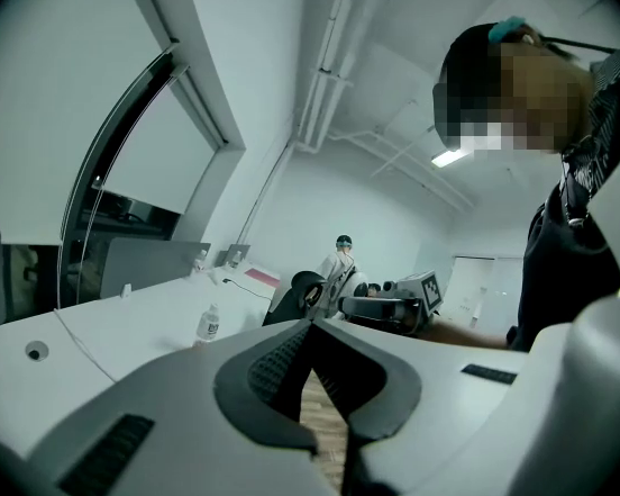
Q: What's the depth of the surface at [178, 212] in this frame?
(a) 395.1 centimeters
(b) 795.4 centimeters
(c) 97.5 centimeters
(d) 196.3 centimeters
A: c
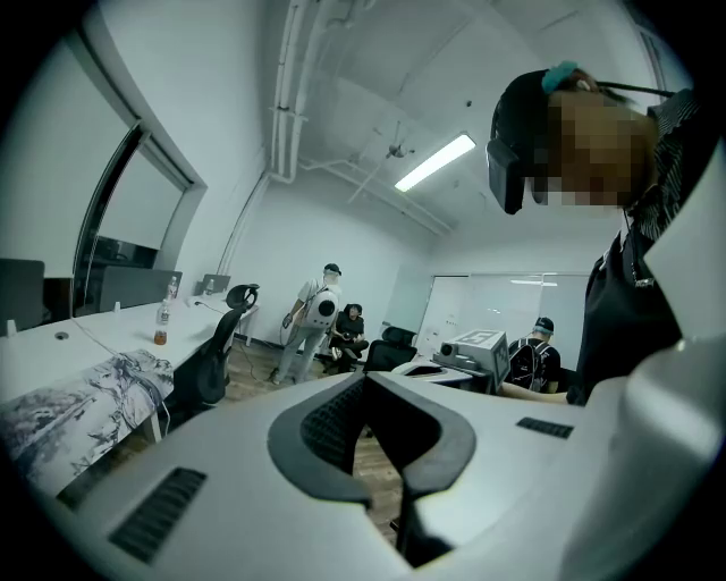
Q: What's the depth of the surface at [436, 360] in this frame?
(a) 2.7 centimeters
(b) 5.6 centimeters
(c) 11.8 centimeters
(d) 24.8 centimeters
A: d
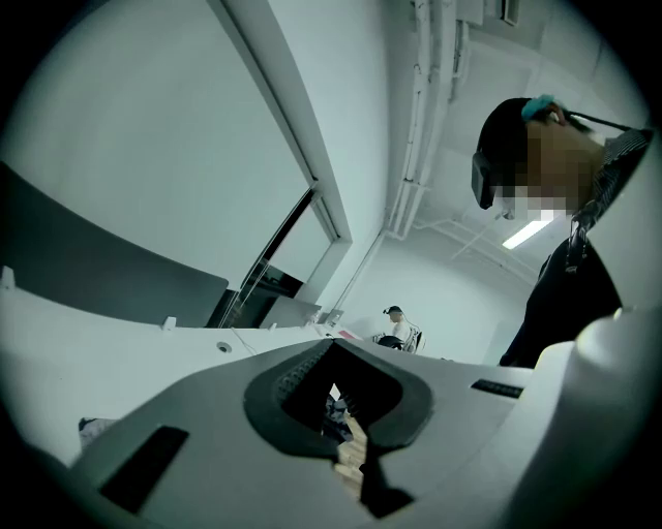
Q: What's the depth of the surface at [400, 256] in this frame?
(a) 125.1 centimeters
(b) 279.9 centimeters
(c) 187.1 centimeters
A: b
